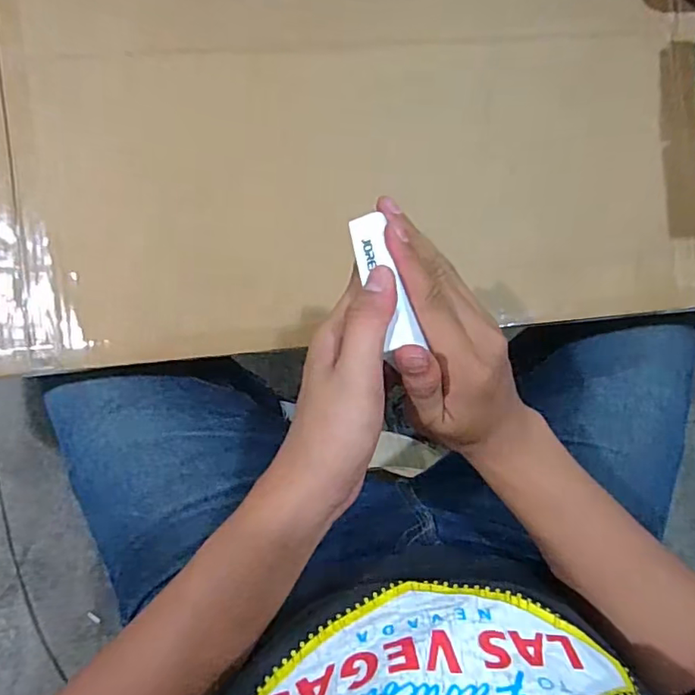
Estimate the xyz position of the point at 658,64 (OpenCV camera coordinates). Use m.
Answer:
(0.304, -0.273, 0.520)

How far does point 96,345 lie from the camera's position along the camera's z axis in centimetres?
50.7

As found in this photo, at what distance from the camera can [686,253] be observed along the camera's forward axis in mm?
508

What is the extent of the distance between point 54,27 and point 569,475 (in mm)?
561

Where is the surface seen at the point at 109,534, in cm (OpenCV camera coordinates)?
(-20.0, 16.3, 49.2)

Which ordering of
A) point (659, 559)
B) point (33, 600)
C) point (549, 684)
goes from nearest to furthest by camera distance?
1. point (549, 684)
2. point (659, 559)
3. point (33, 600)

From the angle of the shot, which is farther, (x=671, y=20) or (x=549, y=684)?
(x=671, y=20)

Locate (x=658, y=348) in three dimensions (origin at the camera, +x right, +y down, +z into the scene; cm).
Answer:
(32.6, 0.2, 54.3)

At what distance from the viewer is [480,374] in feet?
1.01

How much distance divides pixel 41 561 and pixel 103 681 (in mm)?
1067

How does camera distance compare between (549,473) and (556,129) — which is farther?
(556,129)

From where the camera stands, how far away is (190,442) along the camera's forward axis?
1.628ft

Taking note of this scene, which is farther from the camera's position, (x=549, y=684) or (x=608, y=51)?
(x=608, y=51)

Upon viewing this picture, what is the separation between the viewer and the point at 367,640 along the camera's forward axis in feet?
1.00

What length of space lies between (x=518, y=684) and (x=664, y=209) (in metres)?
0.45

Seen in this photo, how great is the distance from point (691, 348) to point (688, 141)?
0.21 metres

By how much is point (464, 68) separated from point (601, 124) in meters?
0.15

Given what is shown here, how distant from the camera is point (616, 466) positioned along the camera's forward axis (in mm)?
477

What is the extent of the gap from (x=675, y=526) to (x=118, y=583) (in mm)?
1239

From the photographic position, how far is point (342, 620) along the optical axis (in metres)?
0.32

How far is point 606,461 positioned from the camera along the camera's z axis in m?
0.48

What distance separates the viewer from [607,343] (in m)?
0.55

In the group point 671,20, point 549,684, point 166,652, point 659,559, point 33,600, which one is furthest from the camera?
point 33,600
